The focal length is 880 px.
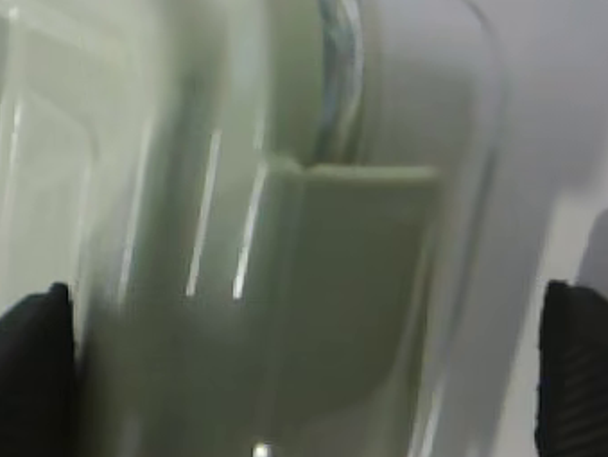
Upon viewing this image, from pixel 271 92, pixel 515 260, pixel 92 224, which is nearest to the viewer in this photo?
pixel 271 92

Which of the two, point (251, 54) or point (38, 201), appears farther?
point (38, 201)

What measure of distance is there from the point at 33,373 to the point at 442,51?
7.9 centimetres

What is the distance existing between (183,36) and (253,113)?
1.2 centimetres

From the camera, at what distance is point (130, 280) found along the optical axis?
0.331ft

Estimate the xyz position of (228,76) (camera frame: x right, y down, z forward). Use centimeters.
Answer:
(-0.8, -1.6, 9.3)

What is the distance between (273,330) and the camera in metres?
0.102

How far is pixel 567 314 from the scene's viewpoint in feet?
0.355

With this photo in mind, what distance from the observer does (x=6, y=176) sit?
137 millimetres

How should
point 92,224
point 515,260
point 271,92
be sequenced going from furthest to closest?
point 515,260, point 92,224, point 271,92

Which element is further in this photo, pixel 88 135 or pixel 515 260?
pixel 515 260

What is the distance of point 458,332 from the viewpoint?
15.2 centimetres

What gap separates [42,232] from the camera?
0.128m

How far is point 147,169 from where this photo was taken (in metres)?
0.097

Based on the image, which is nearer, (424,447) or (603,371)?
(603,371)

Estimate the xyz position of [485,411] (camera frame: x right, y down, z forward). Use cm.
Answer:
(3.0, 3.0, 14.8)

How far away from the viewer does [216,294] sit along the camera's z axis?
9.8 centimetres

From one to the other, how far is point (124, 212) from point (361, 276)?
28mm

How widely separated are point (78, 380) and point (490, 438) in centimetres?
6.8

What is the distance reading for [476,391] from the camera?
14.9 centimetres

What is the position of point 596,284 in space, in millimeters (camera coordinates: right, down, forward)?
(43, 8, 129)

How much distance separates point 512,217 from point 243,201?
6.3 centimetres

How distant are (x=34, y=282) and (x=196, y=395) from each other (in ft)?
0.134
